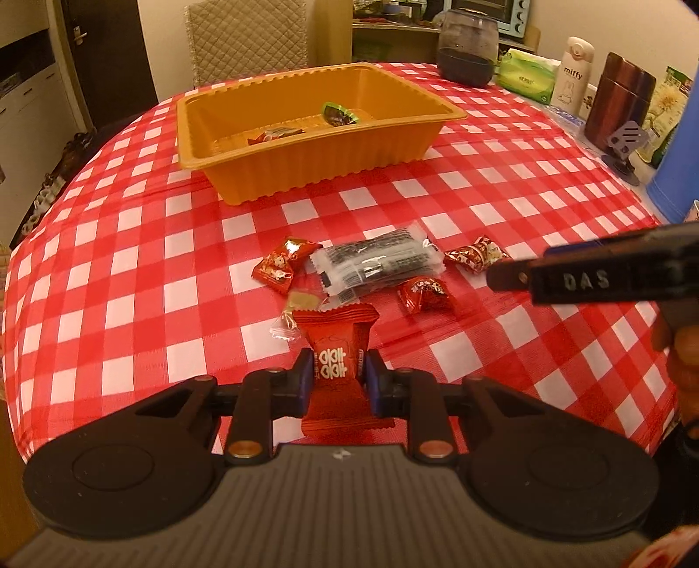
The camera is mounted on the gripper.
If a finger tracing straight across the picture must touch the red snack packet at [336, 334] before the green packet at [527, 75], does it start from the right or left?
left
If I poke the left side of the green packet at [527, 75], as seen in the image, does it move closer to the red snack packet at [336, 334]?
no
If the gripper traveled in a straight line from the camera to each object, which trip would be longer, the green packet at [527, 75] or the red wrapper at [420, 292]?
the green packet
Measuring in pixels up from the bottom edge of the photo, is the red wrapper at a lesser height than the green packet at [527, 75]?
yes
